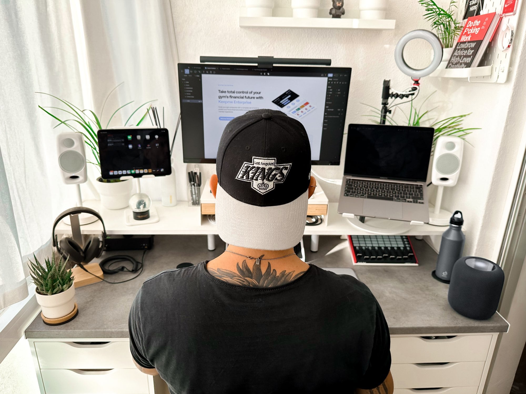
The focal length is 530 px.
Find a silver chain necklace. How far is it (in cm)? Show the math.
Location: (259, 257)
Edges: (224, 250), (295, 253)
Size in the image = sqrt((295 - 224)^2 + (253 - 250)^2) = 71 px
True size: about 14.6 cm
Distance = focal length * true size / size in the image = 530 * 14.6 / 71 = 109.0 cm
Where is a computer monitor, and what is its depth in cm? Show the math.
Location: (261, 92)
Edges: (181, 104), (346, 104)
Size in the image = 346 - 181 = 165 px
True size: about 53.4 cm
Distance = focal length * true size / size in the image = 530 * 53.4 / 165 = 171.5 cm
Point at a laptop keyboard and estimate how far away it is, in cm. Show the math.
Location: (384, 191)
Edges: (345, 187), (423, 194)
Size in the image = sqrt((423 - 345)^2 + (194 - 187)^2) = 78 px
True size: about 26.1 cm
Distance = focal length * true size / size in the image = 530 * 26.1 / 78 = 177.3 cm
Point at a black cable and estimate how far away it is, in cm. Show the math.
Location: (117, 260)
Edges: (81, 268), (143, 262)
Size in the image = sqrt((143 - 81)^2 + (268 - 262)^2) = 62 px
True size: about 21.0 cm
Distance = focal length * true size / size in the image = 530 * 21.0 / 62 = 179.5 cm
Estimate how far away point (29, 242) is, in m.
1.437
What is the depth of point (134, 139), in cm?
166.8
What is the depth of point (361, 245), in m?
1.795
